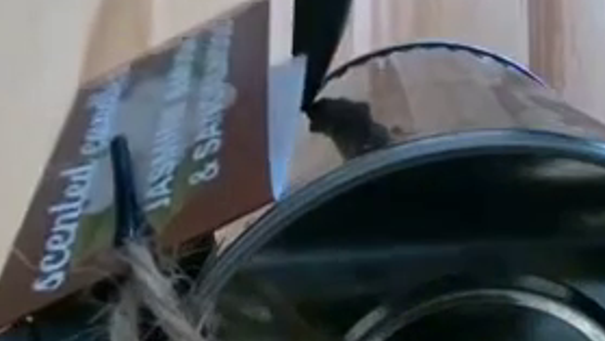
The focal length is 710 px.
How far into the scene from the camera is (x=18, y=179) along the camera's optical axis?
328 mm

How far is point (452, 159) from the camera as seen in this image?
0.070 m

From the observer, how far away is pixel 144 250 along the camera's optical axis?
0.073m

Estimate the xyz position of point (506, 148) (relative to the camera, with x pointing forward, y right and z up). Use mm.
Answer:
(66, 20, 2)

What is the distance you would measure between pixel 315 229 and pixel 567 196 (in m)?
0.026

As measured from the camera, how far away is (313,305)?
0.073 m

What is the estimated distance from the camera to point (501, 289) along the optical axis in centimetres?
7.3

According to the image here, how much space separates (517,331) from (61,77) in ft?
0.981

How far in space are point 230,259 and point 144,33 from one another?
28.8 cm

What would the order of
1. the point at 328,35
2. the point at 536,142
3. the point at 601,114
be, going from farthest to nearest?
the point at 601,114, the point at 328,35, the point at 536,142

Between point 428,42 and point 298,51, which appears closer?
point 298,51

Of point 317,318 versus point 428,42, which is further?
point 428,42

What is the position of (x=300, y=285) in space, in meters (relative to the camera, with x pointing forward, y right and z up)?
(0.073, 0.000, -0.012)

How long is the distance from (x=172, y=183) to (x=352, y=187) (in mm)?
23

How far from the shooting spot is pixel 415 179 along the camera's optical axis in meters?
0.071

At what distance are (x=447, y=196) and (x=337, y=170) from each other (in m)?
0.013

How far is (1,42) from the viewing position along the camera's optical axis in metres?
0.339

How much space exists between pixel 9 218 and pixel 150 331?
266 millimetres

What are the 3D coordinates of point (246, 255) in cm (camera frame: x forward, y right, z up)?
(6.8, -0.5, -0.8)

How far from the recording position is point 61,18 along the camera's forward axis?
340 mm

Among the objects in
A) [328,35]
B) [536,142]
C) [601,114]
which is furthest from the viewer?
[601,114]

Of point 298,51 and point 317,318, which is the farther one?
point 298,51

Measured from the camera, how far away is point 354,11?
1.114ft
